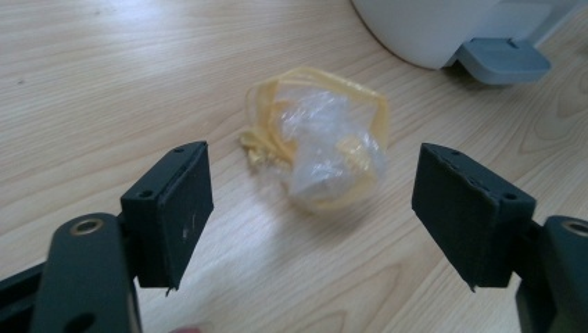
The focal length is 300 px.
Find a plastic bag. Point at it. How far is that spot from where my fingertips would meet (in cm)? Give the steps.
Where the fingertips would meet: pixel (307, 153), depth ≈ 10.8 cm
Plastic bag: pixel (315, 136), depth ≈ 15.4 cm
Forward = object depth - fingertip depth = 15.4 - 10.8 = 4.6 cm
Right of the fingertips ≈ 0.6 cm
Down from the fingertips ≈ -1.1 cm
Total distance = √(forward² + right² + down²) = √(4.6² + 0.6² + (-1.1)²) = 4.8 cm
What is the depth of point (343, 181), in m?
0.144
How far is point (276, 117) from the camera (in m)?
0.167
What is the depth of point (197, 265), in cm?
14.0
